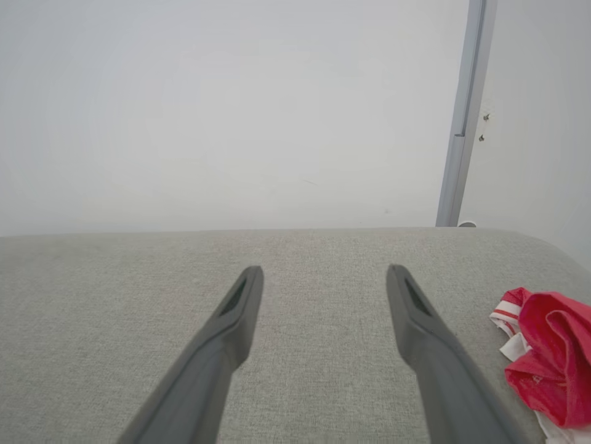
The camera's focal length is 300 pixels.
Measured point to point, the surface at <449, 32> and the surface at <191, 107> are 44.8 cm apart.
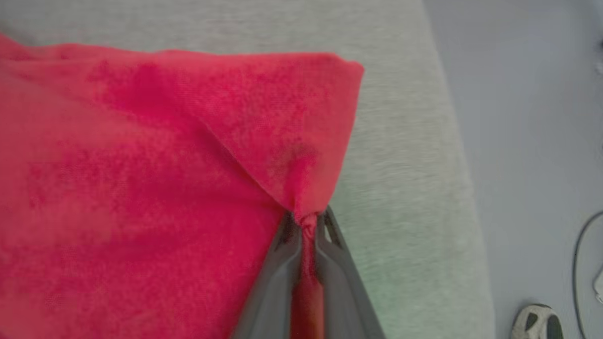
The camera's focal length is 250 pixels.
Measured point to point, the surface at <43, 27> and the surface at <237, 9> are 10.0 cm apart.
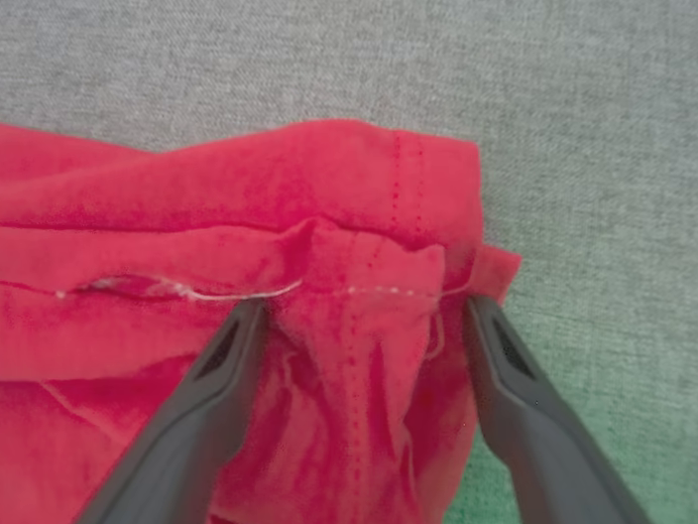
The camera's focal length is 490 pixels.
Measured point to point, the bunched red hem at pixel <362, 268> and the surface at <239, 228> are 2.8 cm apart.
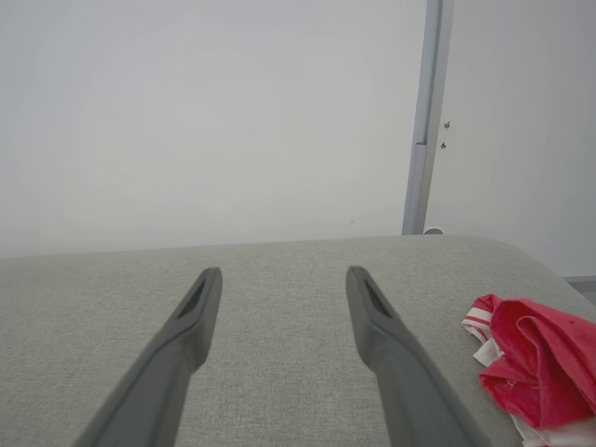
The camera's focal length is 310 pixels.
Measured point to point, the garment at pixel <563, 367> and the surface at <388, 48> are 49.3 cm apart.
